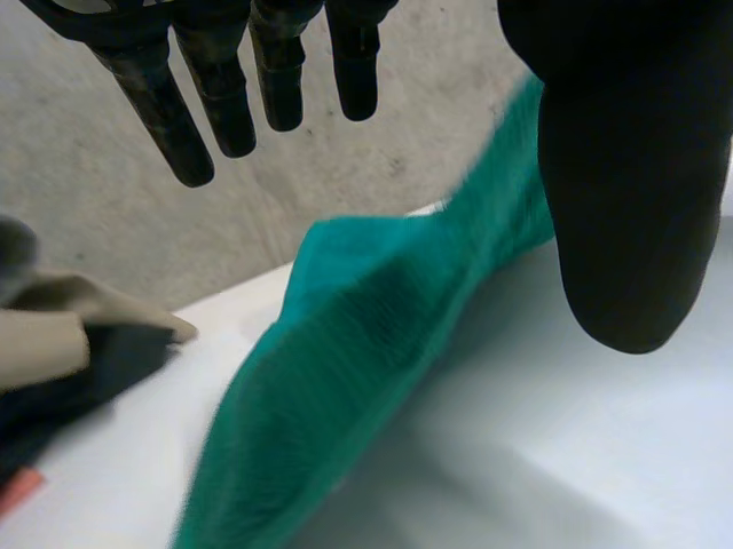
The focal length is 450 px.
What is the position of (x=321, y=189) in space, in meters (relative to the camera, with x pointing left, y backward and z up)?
(0.063, -0.612, 0.121)

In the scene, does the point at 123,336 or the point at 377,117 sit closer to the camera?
the point at 123,336

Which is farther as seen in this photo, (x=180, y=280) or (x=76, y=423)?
(x=180, y=280)

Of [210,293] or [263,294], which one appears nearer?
[263,294]

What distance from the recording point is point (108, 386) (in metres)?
0.297

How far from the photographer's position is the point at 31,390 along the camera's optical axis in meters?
0.249

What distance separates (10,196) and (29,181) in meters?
0.023

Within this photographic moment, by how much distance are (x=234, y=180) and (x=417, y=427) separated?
17.99 inches

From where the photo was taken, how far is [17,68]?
0.454 m

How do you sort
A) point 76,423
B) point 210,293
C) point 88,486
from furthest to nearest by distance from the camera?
point 210,293 → point 76,423 → point 88,486

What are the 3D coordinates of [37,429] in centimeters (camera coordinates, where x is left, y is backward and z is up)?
(19.3, -26.0, -8.8)

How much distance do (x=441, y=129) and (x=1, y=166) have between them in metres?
0.549

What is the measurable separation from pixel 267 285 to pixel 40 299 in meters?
0.255

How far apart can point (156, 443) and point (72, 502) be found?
42 mm

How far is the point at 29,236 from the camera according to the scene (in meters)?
0.254

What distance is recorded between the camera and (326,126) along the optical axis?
23.77 inches

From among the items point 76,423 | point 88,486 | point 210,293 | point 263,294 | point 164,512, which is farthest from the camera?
point 210,293

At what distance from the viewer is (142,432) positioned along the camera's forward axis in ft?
0.825

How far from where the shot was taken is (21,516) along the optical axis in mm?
208

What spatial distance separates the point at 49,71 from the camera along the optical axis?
1.525 ft

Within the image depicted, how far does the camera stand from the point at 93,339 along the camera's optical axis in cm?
29.9

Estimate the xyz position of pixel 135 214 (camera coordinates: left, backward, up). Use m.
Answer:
(0.268, -0.518, 0.074)

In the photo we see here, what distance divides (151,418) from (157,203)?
33.4cm
